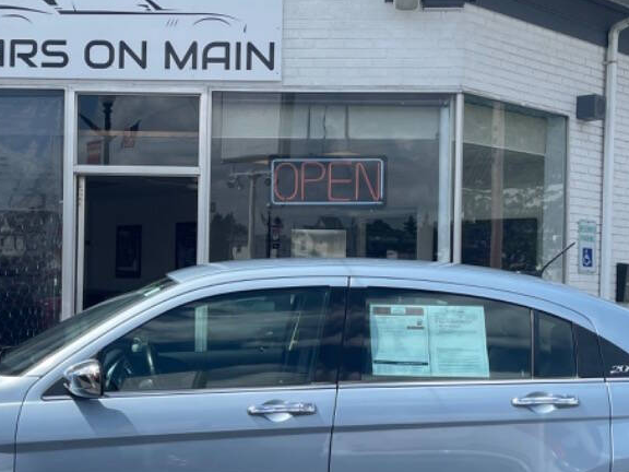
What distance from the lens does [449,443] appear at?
4384mm

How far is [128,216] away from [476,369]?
9241mm

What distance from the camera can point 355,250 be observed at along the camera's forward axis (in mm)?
8504

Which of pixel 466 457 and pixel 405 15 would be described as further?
pixel 405 15

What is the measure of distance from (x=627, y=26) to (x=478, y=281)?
19.2ft

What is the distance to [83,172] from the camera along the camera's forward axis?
328 inches

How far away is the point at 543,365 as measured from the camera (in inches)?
181

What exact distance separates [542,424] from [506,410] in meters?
0.15

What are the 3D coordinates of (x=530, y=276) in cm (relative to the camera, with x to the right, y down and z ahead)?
(96, 18, 500)

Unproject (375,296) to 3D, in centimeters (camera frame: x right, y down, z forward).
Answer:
(25, 26, 466)

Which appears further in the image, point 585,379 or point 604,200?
point 604,200

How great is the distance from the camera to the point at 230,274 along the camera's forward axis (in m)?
4.71

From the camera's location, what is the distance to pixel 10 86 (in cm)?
830

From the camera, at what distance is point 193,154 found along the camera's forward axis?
8421 millimetres

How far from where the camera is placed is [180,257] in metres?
11.5

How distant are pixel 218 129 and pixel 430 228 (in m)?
1.80

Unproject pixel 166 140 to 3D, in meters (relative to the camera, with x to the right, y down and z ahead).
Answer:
(-1.14, -0.73, 8.44)

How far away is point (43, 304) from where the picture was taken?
27.3 feet

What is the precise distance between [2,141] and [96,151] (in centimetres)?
73

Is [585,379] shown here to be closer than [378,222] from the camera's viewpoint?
Yes

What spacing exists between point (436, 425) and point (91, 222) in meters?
10.6
